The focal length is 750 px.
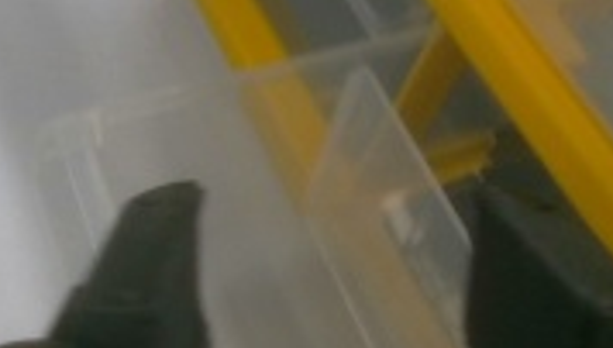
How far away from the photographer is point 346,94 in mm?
188

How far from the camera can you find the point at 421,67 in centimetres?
19.2

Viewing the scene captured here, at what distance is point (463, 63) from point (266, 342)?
0.111 metres

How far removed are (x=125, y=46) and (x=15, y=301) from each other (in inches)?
4.42

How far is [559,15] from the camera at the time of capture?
162 mm

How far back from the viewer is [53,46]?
286 mm

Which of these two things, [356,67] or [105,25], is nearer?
[356,67]

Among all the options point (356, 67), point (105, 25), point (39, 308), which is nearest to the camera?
point (356, 67)

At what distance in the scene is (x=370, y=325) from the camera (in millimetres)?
250

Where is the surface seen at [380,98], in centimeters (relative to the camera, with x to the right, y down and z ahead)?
(1.7, -1.8, 17.6)

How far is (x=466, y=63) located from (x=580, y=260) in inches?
4.48

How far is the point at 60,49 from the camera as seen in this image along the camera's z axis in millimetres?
286

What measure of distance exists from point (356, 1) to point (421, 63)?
0.025m

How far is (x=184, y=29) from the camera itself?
1.001 feet

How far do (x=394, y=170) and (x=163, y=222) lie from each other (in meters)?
0.100

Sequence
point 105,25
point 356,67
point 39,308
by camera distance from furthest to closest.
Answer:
point 105,25 > point 39,308 > point 356,67

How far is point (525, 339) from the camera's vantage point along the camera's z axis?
0.277ft

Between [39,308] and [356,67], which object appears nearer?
[356,67]

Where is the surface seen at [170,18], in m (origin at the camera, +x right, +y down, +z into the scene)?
(-0.056, -0.064, 0.306)

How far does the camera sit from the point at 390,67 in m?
0.189

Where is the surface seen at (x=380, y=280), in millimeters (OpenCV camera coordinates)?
(24, 35, 243)

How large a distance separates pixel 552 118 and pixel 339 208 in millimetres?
80
